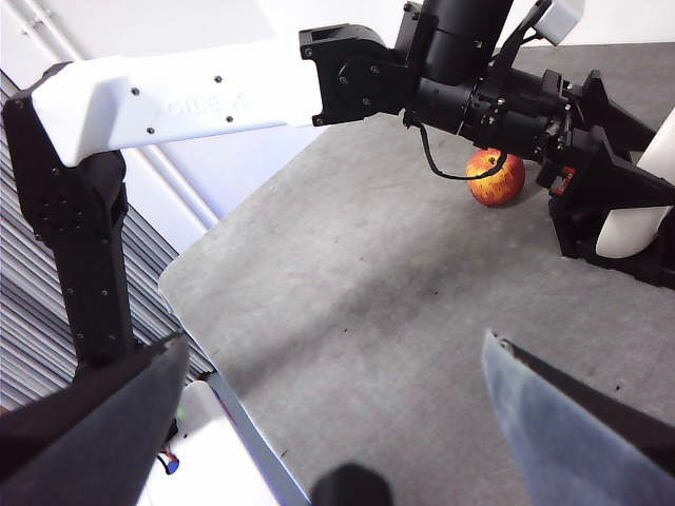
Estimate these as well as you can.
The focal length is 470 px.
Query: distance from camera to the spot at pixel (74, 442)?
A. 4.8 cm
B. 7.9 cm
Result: B
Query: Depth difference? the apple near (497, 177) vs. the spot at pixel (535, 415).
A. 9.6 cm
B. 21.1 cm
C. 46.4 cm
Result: C
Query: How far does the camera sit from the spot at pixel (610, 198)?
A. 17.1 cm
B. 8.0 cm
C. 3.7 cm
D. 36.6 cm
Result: D
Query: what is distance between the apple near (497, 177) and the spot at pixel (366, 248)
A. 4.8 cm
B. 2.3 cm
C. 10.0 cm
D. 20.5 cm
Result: D
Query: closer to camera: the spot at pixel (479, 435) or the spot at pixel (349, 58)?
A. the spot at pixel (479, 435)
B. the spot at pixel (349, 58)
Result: B
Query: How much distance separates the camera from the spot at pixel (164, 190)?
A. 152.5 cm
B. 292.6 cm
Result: A
